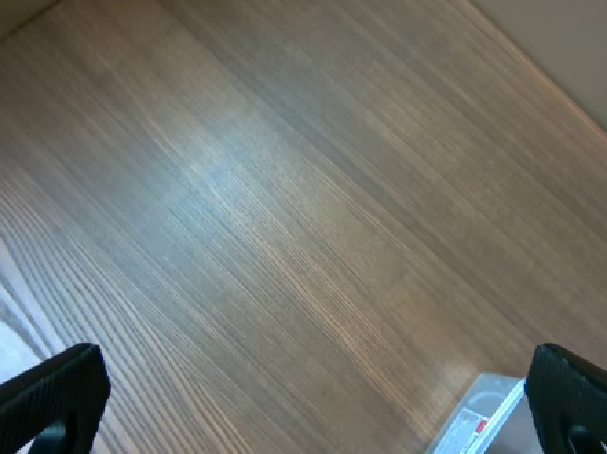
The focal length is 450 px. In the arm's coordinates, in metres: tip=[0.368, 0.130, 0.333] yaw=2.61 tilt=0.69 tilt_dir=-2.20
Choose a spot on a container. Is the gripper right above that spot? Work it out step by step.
Container: pixel (490, 425)
Spot straight below the gripper: (290, 323)
Error right in the image ≈ 0.153 m
Error up in the image ≈ -0.073 m
Image right, in the arm's axes = (cos(yaw), sin(yaw)) = (cos(2.61), sin(2.61)) = (-0.862, 0.507)
Image up, in the arm's axes = (-sin(yaw), cos(yaw)) = (-0.507, -0.862)
Move = error right · image right + error up · image up = 0.153 · (-0.862, 0.507) + (-0.073) · (-0.507, -0.862) = (-0.095, 0.140) m
Target = tip + move = (0.368, 0.130) + (-0.095, 0.140) = (0.273, 0.270) m
Distance to move = √((-0.095)² + 0.140²) = 0.169 m
Lined up (within 0.02 m)? 0.169 ≥ 0.02, so no
